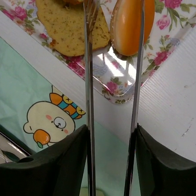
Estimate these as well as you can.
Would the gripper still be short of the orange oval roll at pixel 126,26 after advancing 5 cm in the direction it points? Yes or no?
yes

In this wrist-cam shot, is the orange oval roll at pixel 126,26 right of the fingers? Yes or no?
yes

